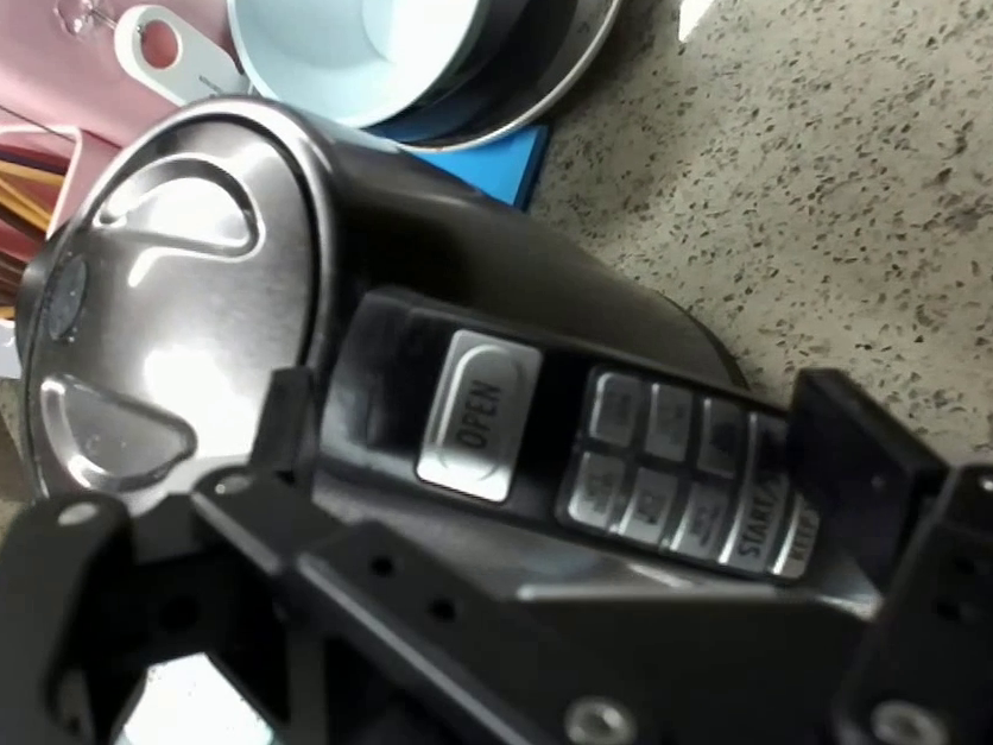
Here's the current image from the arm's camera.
> If the photo were rotated 180 degrees, would the round kettle lid be to the left or right of the silver button at (473,439)?
right
> If you number the objects in this photo along a horizontal line so that the keypad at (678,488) gets a smaller number than the silver button at (473,439), do you start counting from the right or left?
right
> Which way, left or right in the camera's view, would the keypad move if kicked on the side turned away from the round kettle lid?
left
